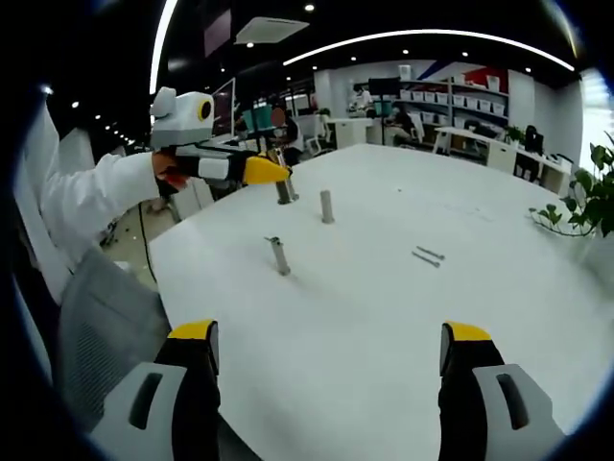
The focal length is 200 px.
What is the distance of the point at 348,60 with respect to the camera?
425.8 cm

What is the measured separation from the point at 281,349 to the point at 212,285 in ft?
0.562

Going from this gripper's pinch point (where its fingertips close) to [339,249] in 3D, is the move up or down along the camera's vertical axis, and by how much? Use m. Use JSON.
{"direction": "up", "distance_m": 0.038}

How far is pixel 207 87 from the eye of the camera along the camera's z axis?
3.483 metres

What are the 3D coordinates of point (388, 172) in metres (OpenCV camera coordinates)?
(0.235, -0.217, 0.652)

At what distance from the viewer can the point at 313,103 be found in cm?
532.6

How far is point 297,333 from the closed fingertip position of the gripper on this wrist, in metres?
0.116

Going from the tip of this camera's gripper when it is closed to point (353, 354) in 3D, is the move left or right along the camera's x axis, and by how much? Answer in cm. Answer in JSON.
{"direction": "right", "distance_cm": 3.3}

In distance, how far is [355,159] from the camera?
81.7 cm

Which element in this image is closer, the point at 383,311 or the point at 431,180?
the point at 383,311

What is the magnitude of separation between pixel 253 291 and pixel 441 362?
0.266 metres

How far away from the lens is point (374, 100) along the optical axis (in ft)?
11.445

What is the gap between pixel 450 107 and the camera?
3313mm

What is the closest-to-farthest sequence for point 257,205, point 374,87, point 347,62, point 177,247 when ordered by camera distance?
point 177,247
point 257,205
point 374,87
point 347,62

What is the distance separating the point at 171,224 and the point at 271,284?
2951mm

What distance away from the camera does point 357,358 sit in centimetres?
18.9

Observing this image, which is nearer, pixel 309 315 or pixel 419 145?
pixel 309 315

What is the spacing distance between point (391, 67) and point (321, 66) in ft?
6.941

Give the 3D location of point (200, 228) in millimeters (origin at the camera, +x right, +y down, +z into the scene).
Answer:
(-314, -20, 476)

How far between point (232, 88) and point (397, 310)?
0.823 metres

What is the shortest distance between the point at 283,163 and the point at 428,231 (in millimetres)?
296

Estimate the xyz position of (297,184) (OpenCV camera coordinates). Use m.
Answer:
(-0.068, -0.159, 0.627)

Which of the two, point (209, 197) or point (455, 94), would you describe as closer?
point (209, 197)

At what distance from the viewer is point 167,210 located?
2872 millimetres

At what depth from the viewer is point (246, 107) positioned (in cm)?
169.6

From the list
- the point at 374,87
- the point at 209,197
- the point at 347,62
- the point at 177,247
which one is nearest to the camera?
the point at 177,247

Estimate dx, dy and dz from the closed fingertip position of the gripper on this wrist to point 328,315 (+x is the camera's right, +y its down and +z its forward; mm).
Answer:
(7, 38, 115)
